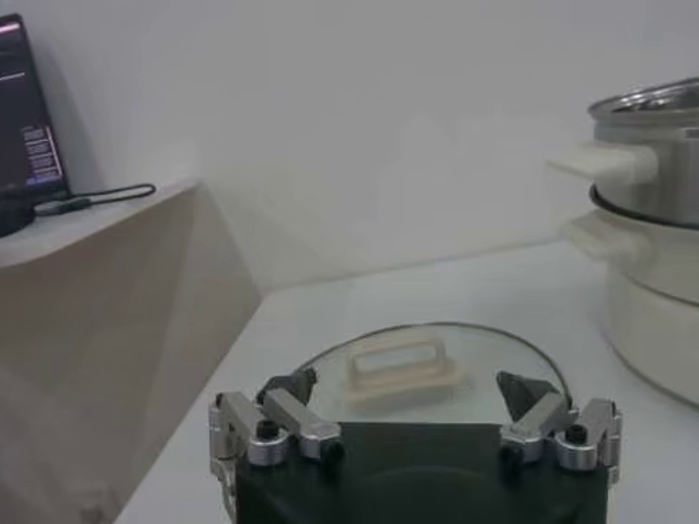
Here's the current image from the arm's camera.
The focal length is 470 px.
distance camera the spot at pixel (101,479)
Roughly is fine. approx. 0.93 m
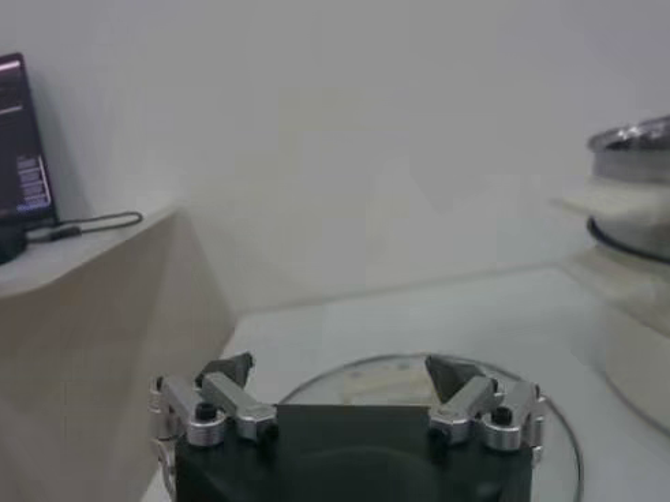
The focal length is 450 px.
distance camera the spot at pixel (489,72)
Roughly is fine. approx. 0.65 m
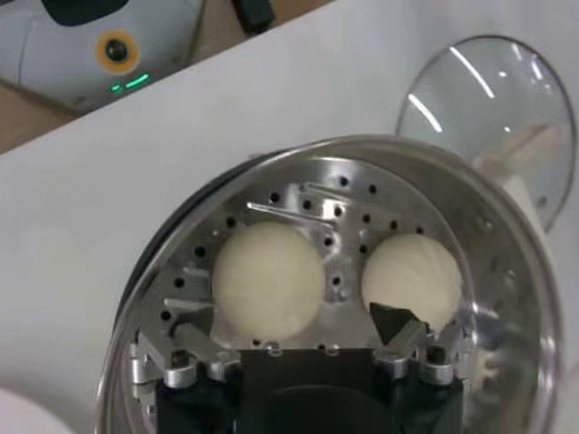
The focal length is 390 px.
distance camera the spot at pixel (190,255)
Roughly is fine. approx. 0.25 m
